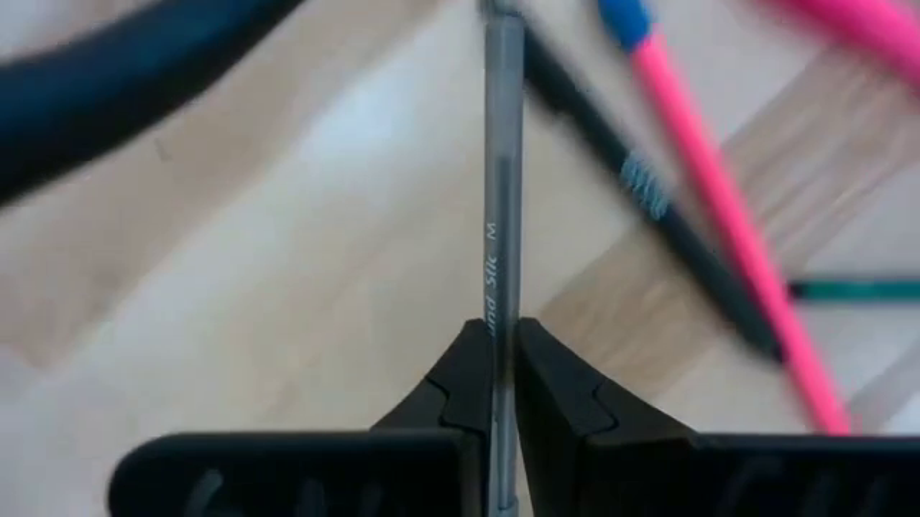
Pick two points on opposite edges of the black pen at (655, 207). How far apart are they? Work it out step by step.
Real size ≈ 12.4 cm
Opposite edges: (525, 52), (781, 356)
Apparent size = √((781 − 525)² + (356 − 52)²) = 397 px
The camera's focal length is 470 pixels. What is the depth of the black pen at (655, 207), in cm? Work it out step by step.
Depth = focal length × real size / apparent size = 470 × 12.4 / 397 = 14.7 cm
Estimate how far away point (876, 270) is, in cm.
14.9
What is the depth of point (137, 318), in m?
0.144
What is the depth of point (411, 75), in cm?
14.2
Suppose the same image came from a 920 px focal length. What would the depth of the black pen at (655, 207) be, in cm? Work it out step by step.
Depth = focal length × real size / apparent size = 920 × 12.4 / 397 = 28.7 cm
